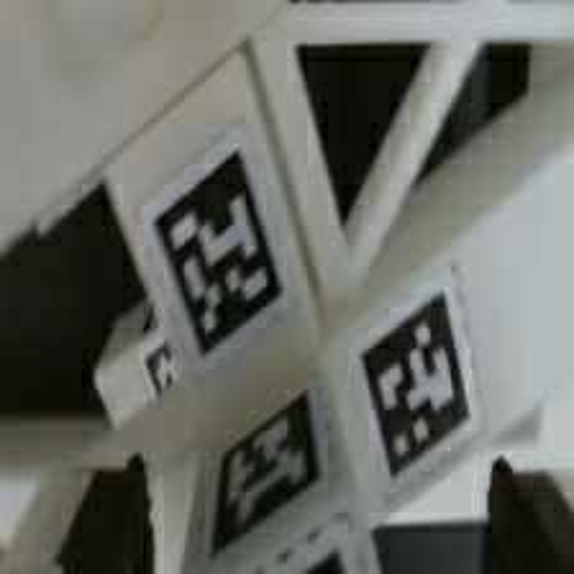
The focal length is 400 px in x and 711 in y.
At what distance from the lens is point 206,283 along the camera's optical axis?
8.7cm

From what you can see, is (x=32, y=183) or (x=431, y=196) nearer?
(x=32, y=183)

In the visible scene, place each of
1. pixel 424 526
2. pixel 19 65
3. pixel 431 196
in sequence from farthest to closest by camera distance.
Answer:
pixel 424 526
pixel 431 196
pixel 19 65

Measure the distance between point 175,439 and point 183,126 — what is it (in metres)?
0.044

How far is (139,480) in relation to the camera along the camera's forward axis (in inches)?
3.03

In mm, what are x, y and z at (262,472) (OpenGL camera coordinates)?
(-5, -21, -78)

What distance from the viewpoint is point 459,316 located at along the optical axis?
92mm

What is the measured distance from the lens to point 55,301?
0.186 m

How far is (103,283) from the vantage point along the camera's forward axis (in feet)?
0.608

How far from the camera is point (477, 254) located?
90 millimetres

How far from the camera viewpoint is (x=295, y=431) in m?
0.080

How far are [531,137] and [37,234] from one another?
189mm

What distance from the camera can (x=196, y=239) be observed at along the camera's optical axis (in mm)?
85

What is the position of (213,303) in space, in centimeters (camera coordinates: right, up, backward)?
(-1.7, -0.3, -8.8)

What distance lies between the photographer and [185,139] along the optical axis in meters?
0.081

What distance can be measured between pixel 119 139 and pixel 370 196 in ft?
0.184

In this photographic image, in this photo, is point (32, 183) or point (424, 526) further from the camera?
point (424, 526)

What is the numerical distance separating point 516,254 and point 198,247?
0.230ft

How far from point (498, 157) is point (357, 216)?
0.119 feet

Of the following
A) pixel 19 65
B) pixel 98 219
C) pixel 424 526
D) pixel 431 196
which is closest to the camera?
pixel 19 65

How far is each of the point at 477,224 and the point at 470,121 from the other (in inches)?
3.85

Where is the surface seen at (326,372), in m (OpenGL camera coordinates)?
(0.008, -0.011, -0.090)
